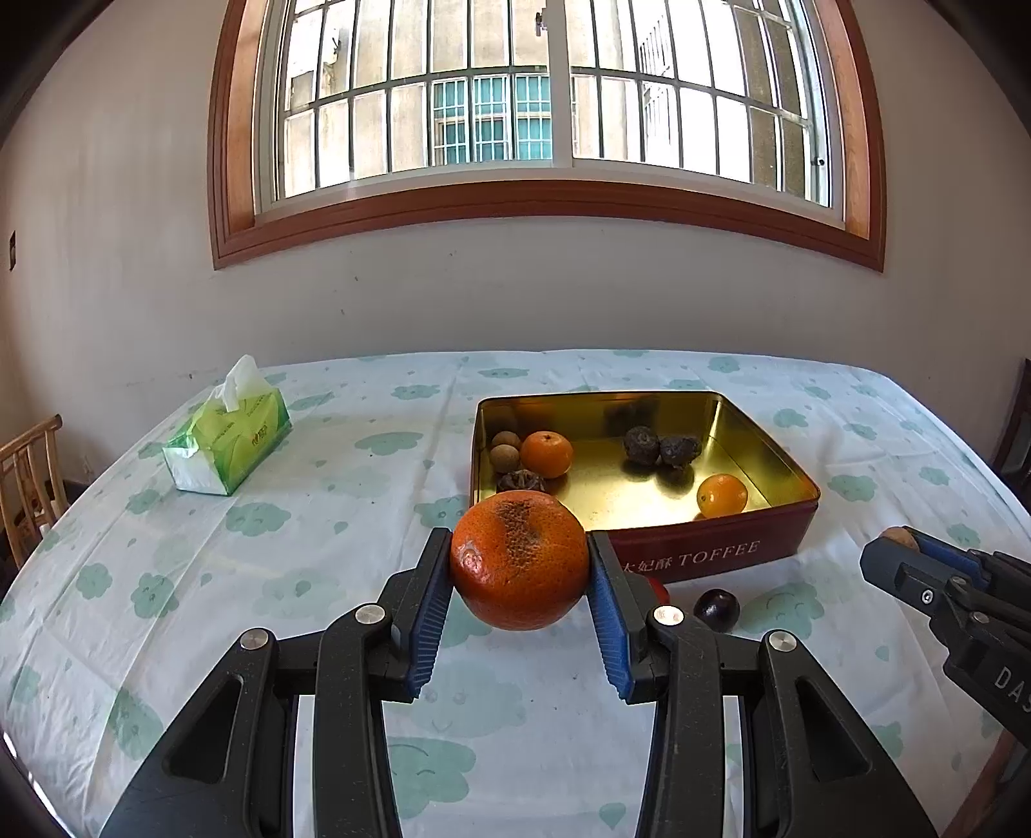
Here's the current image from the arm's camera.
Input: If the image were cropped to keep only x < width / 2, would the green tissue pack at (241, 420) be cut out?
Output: no
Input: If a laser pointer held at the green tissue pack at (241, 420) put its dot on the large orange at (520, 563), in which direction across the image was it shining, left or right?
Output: right
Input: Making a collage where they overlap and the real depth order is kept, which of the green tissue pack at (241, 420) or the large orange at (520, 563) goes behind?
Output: the green tissue pack
